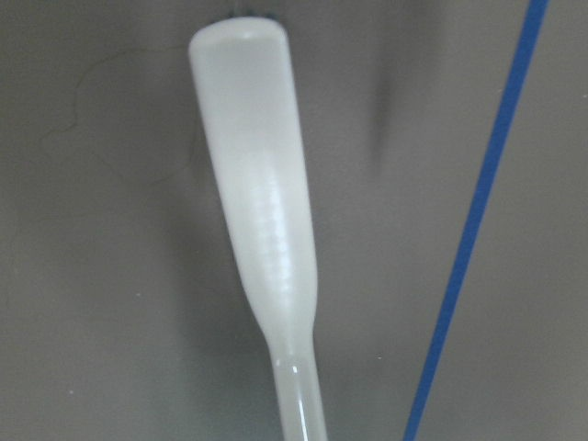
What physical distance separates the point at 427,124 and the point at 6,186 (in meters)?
0.234

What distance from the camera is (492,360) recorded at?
1.045 ft

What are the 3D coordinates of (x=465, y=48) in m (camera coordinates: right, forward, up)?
(0.088, 0.219, 0.088)

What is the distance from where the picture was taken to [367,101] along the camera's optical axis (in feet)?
0.746

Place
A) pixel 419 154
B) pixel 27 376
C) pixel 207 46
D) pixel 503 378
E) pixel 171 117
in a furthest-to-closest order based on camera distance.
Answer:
pixel 503 378 → pixel 27 376 → pixel 419 154 → pixel 171 117 → pixel 207 46

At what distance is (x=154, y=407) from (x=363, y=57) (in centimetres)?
27.6

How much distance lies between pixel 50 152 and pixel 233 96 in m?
0.121

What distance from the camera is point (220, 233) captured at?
0.254 meters

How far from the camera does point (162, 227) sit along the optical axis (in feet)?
0.819

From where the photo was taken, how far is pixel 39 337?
0.276m

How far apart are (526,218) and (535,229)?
11mm

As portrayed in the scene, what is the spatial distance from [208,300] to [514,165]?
0.673ft

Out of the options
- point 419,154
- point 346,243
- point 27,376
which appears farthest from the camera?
point 27,376

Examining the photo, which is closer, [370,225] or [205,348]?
[370,225]

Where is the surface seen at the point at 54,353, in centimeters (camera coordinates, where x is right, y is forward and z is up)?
(-16.0, 28.2, -8.9)

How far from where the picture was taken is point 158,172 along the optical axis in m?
0.235

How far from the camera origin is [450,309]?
0.294m

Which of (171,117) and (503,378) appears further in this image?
(503,378)

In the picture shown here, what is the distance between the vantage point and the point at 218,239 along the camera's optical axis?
25.6cm

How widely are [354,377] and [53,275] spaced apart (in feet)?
0.704

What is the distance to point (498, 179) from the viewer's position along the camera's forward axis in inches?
10.00

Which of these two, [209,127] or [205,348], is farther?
[205,348]

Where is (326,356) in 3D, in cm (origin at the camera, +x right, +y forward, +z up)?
(2.2, 30.2, -9.7)
